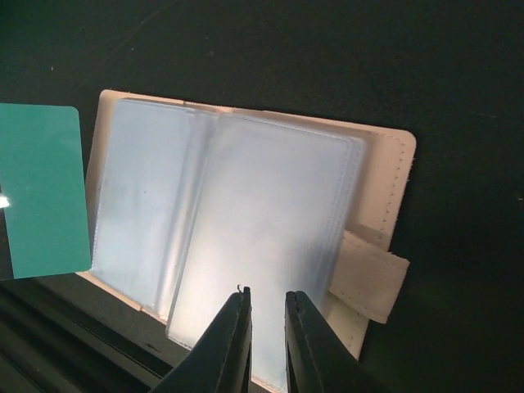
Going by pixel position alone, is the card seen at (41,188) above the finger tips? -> Yes.
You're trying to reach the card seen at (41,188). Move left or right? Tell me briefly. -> Left, judging by the image.
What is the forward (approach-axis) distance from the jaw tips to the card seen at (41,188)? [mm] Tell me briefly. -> Something like 68 millimetres.
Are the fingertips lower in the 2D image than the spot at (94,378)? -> No.
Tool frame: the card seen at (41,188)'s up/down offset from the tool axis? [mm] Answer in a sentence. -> Go 8 millimetres up.
